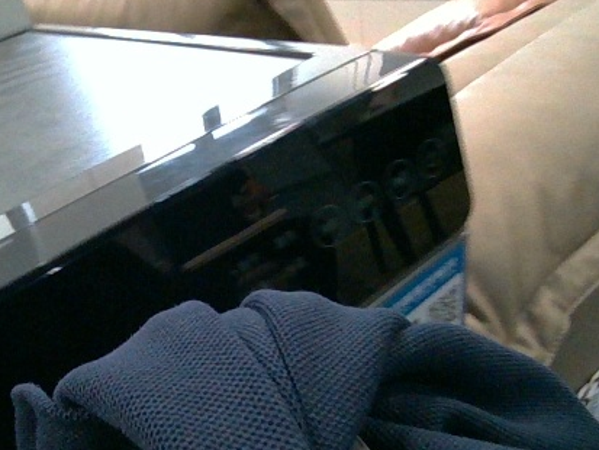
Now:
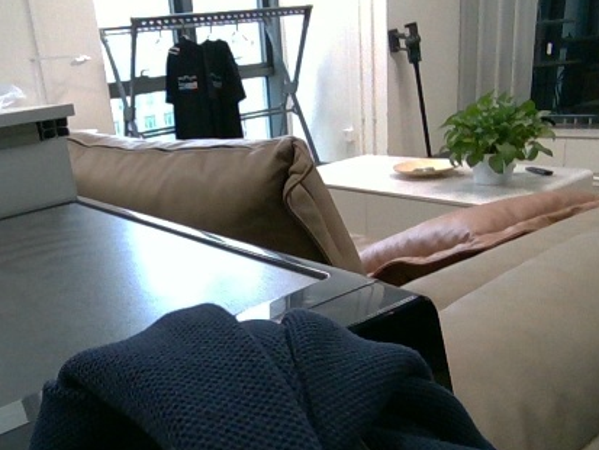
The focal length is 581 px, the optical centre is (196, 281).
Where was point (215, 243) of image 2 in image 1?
[185, 43]
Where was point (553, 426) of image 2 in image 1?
[572, 205]
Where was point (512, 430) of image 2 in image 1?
[528, 215]
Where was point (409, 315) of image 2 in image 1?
[415, 87]
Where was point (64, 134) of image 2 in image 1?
out of view
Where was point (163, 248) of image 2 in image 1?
[127, 59]
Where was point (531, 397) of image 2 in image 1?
[549, 177]
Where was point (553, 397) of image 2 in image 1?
[573, 174]
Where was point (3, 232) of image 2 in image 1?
out of view
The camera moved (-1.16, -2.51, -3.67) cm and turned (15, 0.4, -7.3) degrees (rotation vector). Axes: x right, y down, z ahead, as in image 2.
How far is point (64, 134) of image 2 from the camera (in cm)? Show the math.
In image 1: out of view, so can't triangulate
Depth by eye ≈ 74.5 cm
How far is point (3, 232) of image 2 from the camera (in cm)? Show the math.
In image 1: out of view, so can't triangulate
Depth by eye ≈ 60.7 cm
